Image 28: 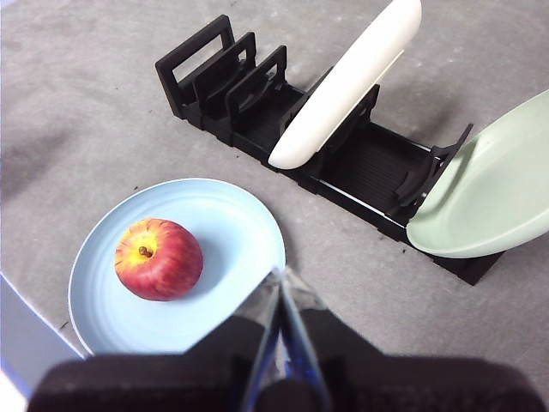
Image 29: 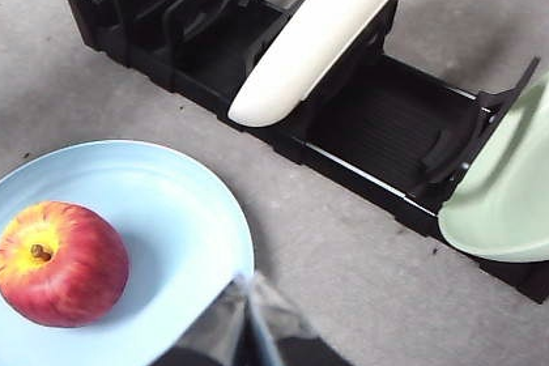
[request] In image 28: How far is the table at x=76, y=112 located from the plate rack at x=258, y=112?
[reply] approx. 24.4 cm
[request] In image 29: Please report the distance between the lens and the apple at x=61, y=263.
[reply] approx. 31.9 cm
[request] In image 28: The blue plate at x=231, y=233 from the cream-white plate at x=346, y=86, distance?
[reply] approx. 19.1 cm
